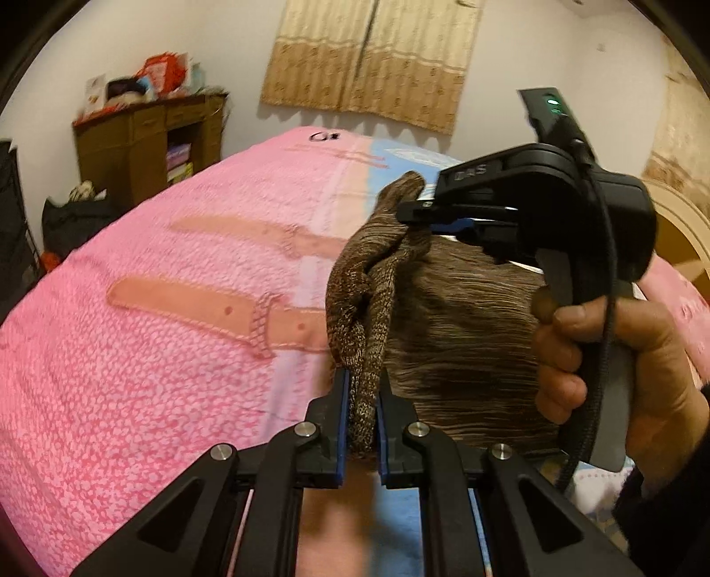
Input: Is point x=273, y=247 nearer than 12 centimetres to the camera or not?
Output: No
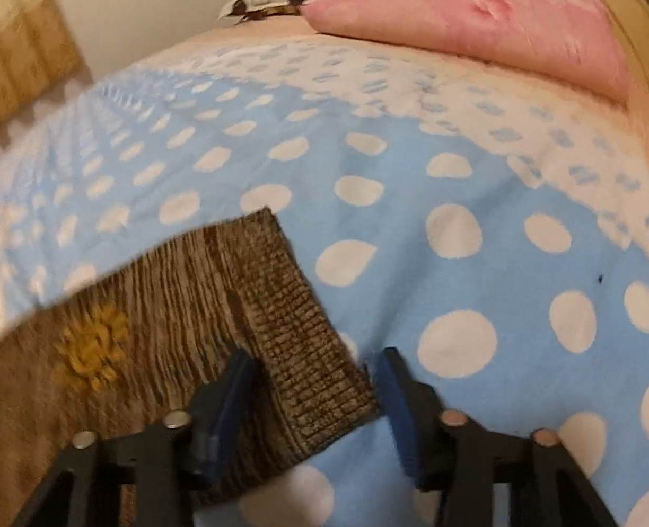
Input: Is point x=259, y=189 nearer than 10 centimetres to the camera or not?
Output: No
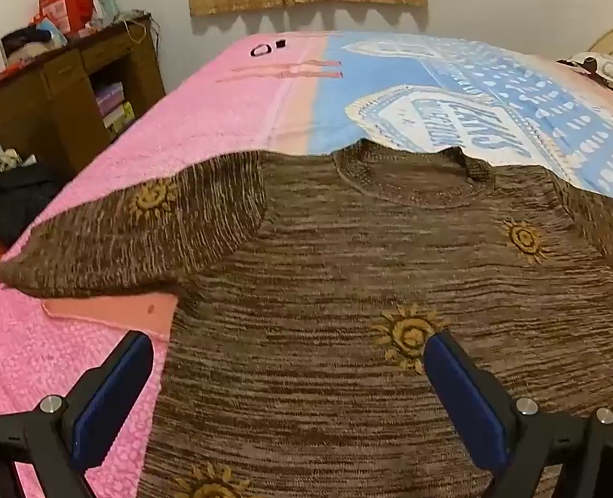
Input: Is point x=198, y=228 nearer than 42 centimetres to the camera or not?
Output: Yes
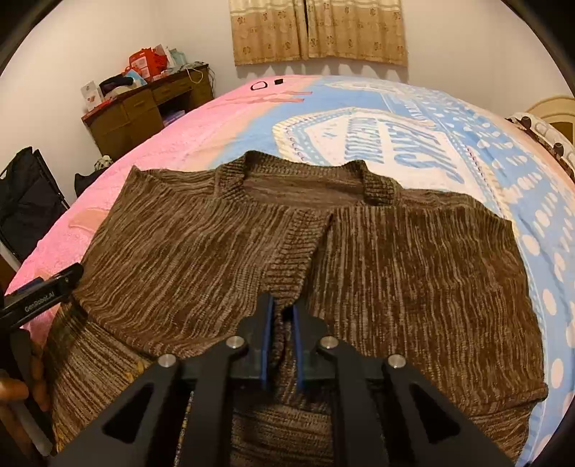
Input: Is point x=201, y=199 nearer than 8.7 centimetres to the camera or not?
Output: No
